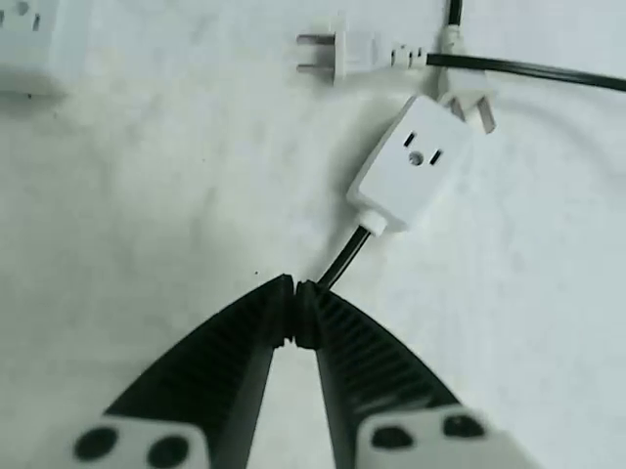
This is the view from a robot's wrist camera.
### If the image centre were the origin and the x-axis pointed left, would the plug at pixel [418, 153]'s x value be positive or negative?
Negative.

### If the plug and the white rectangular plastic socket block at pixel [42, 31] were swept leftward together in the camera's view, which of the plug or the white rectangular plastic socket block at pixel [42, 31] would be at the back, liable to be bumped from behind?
The plug.

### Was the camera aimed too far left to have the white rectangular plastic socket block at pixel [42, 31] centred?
No.

